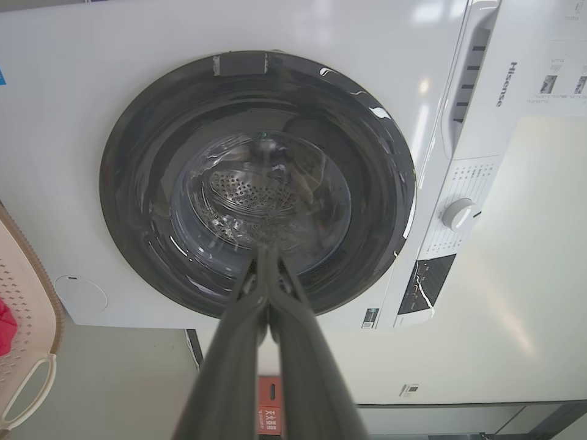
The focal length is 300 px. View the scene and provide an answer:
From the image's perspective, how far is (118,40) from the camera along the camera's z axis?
32.7 cm

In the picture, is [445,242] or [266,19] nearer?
[266,19]

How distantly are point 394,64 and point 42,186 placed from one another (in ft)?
1.793

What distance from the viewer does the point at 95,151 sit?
40.9cm

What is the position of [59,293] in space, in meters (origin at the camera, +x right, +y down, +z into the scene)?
(-0.491, 0.155, 0.585)

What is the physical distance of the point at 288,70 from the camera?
1.106ft

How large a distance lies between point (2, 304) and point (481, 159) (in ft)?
2.443

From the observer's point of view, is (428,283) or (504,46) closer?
(504,46)

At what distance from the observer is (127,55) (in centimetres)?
33.7

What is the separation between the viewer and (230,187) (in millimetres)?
483

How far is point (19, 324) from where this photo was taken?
1.423 ft

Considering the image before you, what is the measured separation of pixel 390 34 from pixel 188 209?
0.379m

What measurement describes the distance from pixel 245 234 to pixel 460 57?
15.85 inches

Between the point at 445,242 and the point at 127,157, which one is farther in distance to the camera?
the point at 445,242

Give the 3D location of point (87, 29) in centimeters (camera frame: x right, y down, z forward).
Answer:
(-24.3, -22.7, 31.9)

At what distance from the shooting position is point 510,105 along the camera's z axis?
390 mm

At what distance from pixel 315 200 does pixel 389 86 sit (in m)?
0.201

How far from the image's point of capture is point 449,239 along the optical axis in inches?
20.37

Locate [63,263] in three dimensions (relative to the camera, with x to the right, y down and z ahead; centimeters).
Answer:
(-44.5, 8.6, 54.0)

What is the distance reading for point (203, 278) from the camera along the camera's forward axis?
54.8 centimetres

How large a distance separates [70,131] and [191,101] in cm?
19.2
